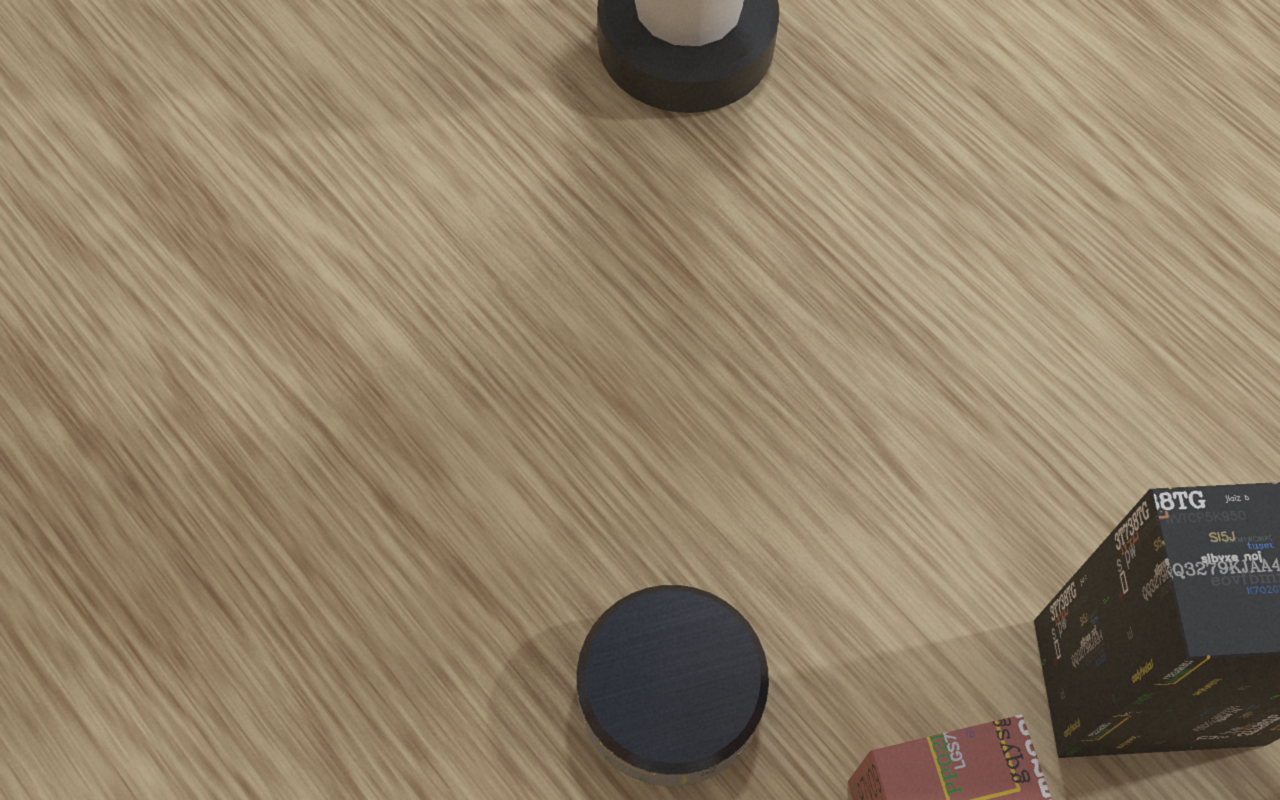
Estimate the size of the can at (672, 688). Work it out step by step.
True size ~ 8.7 cm
Endpoints: (672, 585), (672, 785)
Apparent size = 785 - 585 = 200 px
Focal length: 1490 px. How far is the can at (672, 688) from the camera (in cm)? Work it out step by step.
Depth = focal length * true size / apparent size = 1490 * 8.7 / 200 = 64.8 cm
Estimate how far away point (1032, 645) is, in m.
0.696
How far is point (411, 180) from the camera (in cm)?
80.0
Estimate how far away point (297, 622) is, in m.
0.695
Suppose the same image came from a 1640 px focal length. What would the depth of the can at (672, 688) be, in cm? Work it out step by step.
Depth = focal length * true size / apparent size = 1640 * 8.7 / 200 = 71.3 cm
